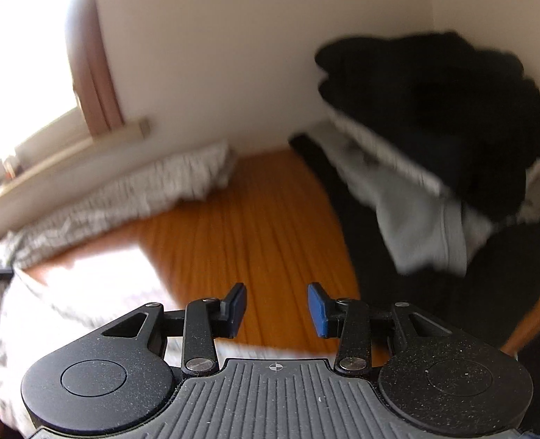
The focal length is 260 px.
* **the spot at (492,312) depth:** 125 mm
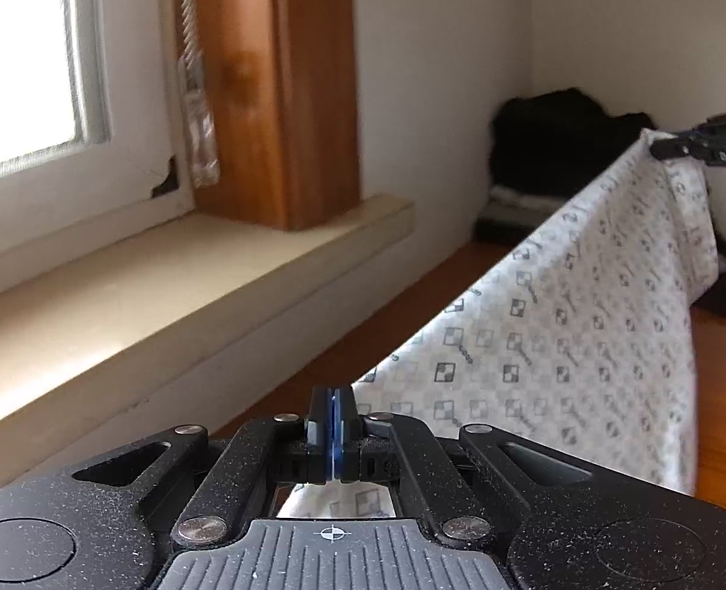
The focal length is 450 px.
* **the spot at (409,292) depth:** 456 mm
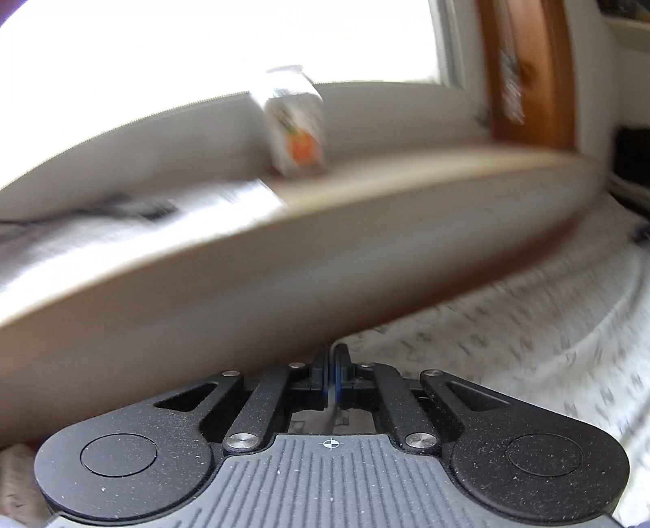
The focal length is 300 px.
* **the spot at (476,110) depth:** 336 mm
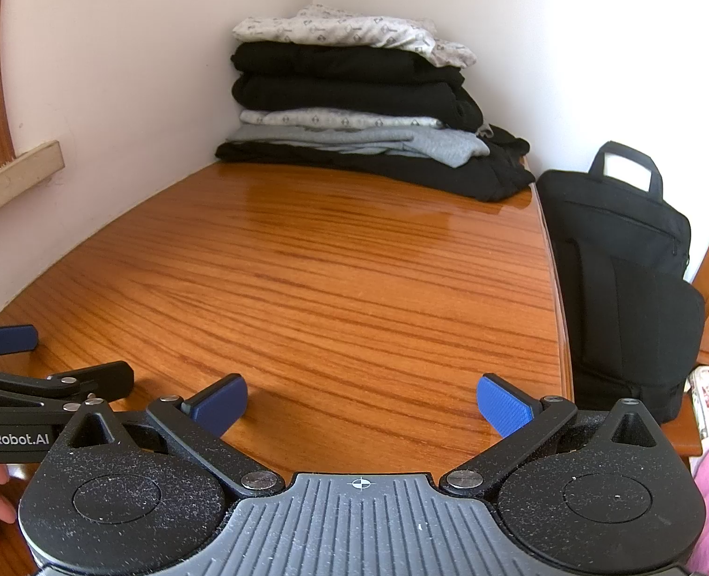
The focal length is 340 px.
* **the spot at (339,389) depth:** 159 mm
